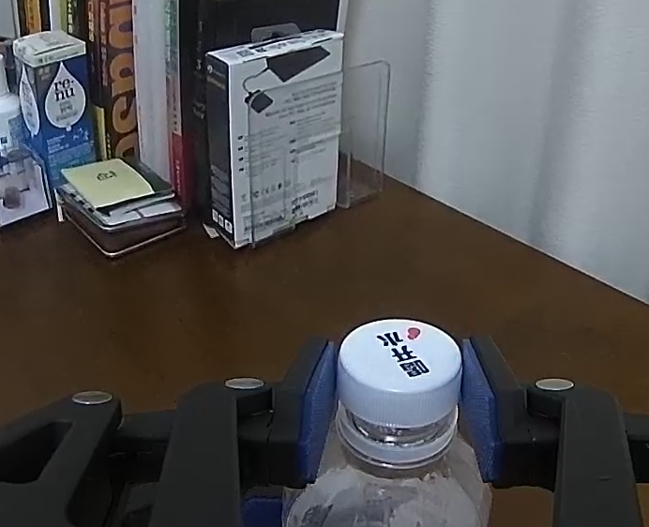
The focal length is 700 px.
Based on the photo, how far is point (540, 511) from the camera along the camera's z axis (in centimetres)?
31.4

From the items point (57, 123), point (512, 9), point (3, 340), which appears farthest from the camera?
point (57, 123)

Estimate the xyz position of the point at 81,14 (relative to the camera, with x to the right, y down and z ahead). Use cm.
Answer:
(-20.5, -19.8, 52.9)

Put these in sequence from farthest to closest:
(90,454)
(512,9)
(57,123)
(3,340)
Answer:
1. (57,123)
2. (512,9)
3. (3,340)
4. (90,454)

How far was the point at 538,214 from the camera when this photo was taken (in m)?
0.551

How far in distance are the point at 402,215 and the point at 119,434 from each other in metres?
0.504

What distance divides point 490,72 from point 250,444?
0.492 meters

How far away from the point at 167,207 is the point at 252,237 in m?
0.074

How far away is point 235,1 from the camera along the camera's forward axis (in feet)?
1.563

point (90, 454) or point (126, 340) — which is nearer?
point (90, 454)

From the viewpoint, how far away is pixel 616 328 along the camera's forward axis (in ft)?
1.491

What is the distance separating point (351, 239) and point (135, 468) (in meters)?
0.466

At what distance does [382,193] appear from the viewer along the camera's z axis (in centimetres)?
61.2

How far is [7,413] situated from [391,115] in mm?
410

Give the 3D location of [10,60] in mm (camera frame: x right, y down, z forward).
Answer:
(-274, -166, 545)

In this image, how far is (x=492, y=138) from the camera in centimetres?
55.8

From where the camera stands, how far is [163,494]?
0.239ft

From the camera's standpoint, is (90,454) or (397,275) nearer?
(90,454)

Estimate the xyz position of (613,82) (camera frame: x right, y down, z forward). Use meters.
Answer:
(0.199, -0.124, 0.446)

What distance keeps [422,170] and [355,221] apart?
0.270 feet

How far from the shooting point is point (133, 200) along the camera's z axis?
1.747 ft

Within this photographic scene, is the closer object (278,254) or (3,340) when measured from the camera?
(3,340)

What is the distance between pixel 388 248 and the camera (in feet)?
1.779
